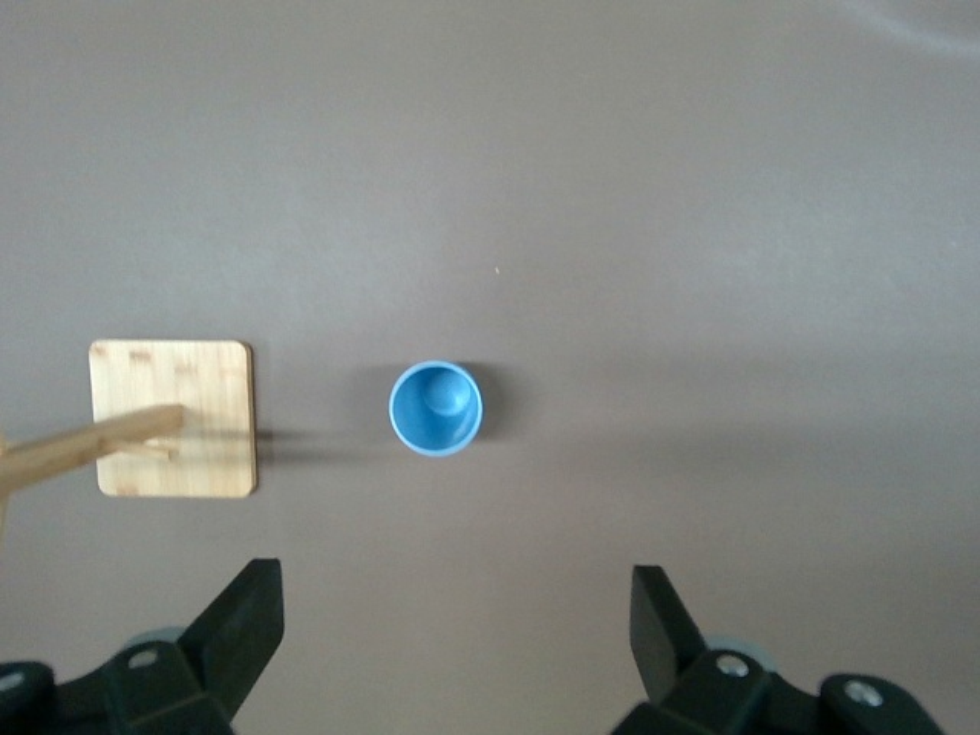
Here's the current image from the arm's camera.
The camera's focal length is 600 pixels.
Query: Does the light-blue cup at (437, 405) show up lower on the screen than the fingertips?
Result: No.
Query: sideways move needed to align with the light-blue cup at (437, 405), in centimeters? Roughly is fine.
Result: From here, 5 cm left.
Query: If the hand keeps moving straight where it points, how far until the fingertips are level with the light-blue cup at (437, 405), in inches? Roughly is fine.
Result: Around 17 in forward.
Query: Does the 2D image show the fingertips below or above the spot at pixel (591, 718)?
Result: In the 2D image, the fingertips are above the spot at pixel (591, 718).
